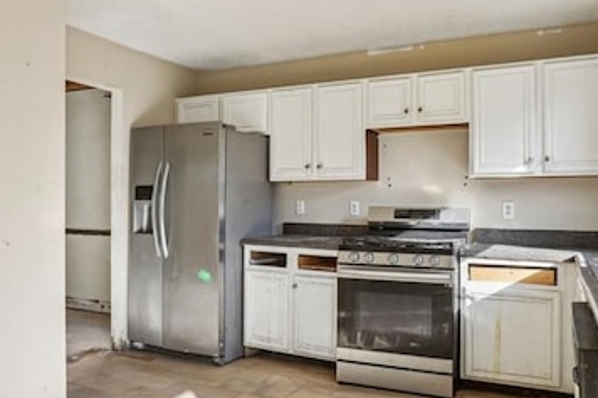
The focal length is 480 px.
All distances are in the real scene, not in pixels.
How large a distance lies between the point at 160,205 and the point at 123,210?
1.32 ft

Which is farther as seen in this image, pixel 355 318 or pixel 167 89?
pixel 167 89

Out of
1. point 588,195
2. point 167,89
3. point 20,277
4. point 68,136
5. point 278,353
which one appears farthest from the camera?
point 68,136

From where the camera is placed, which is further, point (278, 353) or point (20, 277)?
point (278, 353)

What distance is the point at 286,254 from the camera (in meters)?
3.63

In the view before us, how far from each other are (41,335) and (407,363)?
81.5 inches

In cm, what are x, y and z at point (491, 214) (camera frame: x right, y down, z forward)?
(141, 11, 339)

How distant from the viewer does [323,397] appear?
2.94 m

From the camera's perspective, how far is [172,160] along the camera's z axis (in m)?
3.83

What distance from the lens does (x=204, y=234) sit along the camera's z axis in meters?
3.67

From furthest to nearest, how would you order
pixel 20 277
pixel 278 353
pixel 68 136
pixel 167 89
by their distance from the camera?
pixel 68 136
pixel 167 89
pixel 278 353
pixel 20 277

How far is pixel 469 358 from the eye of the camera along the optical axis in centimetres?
287

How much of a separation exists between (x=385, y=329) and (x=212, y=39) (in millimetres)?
2504

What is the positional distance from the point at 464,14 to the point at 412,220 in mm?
1445

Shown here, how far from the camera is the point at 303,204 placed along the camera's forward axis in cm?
418

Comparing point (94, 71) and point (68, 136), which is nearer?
point (94, 71)

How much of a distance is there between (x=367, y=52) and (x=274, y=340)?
2.37m

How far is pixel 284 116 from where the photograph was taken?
3.99 m

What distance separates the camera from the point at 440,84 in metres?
3.36

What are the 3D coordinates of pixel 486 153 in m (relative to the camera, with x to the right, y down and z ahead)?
(1.27, -0.30, 3.16)

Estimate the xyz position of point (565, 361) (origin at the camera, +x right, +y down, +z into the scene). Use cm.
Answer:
(156, 95, 261)

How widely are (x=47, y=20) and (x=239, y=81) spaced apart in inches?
76.8

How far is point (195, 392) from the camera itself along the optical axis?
3.07 m
